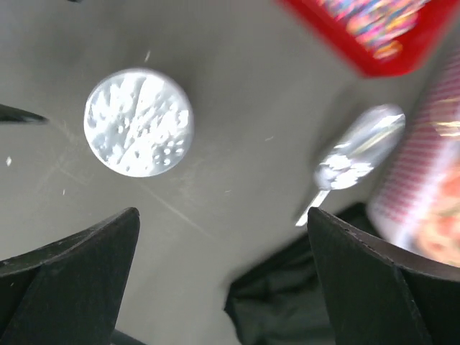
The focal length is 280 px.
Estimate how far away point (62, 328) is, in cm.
7.9
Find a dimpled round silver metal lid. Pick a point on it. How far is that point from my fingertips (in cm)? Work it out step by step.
Where the fingertips would meet: pixel (222, 213), depth ~ 14.9 cm
Dimpled round silver metal lid: pixel (138, 111), depth ~ 22.1 cm
Forward = object depth - fingertip depth = 22.1 - 14.9 = 7.2 cm
Right of the fingertips ~ -6.8 cm
Down from the fingertips ~ -7.0 cm
Total distance = sqrt(forward**2 + right**2 + down**2) = sqrt(7.2**2 + (-6.8)**2 + (-7.0)**2) = 12.1 cm
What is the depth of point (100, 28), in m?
0.29
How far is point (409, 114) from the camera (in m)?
0.39
